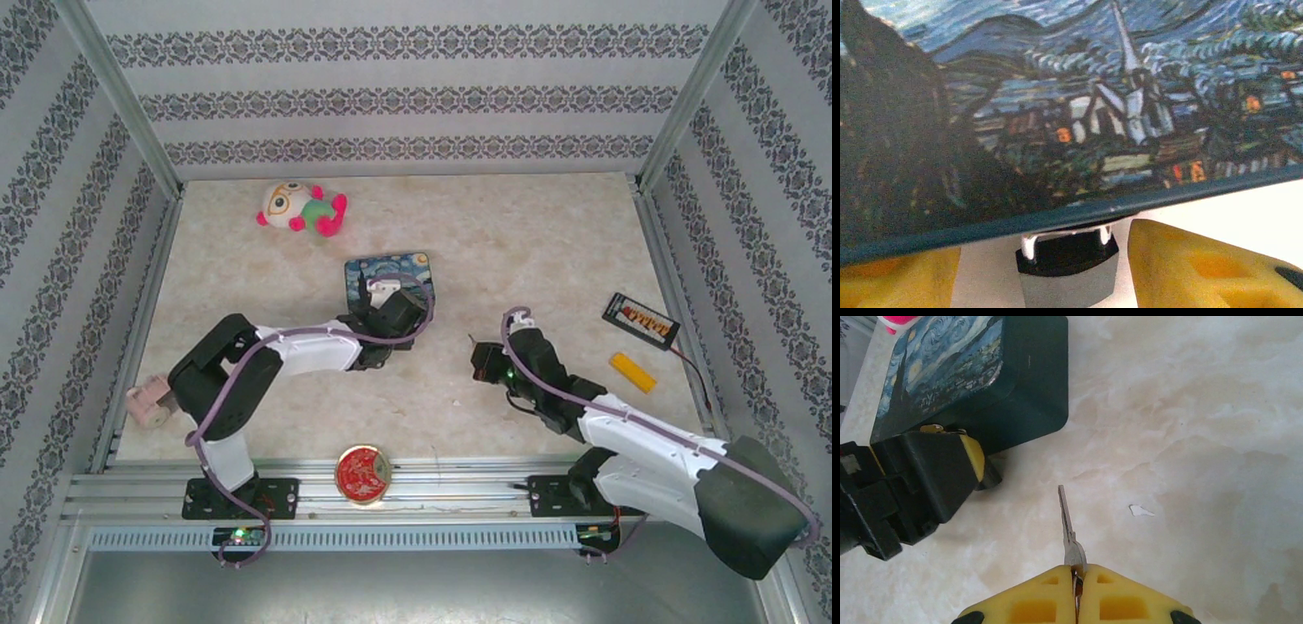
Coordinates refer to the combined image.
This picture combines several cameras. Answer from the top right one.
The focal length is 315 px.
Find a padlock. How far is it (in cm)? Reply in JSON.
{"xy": [1068, 276], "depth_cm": 8.3}
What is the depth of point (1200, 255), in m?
0.071
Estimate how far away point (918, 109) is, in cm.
5.4
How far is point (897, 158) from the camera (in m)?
0.052
